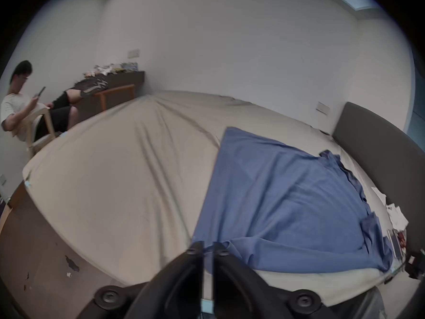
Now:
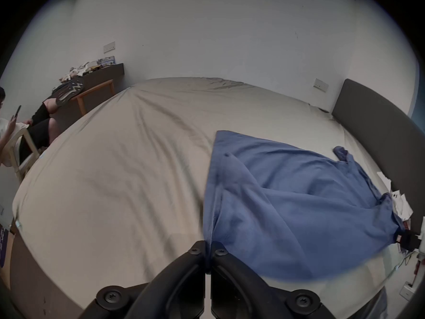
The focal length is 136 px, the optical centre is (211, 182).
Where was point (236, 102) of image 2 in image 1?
[243, 118]
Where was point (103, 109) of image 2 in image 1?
[126, 108]
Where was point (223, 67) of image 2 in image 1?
[235, 87]
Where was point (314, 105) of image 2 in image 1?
[316, 127]
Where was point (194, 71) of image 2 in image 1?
[208, 88]
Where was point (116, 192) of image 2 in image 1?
[141, 164]
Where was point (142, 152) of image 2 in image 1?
[165, 141]
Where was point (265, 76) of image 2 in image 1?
[272, 98]
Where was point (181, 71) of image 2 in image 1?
[197, 87]
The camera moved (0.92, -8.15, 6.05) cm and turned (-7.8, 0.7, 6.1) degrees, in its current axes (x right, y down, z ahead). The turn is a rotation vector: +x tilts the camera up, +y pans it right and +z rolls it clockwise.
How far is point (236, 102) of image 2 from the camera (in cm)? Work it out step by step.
Match in image 1: (243, 118)
Lens distortion: too large to triangulate
Depth ≈ 57.3 cm
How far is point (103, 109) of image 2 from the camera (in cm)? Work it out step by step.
Match in image 1: (126, 108)
Lens distortion: too large to triangulate
Depth ≈ 50.0 cm
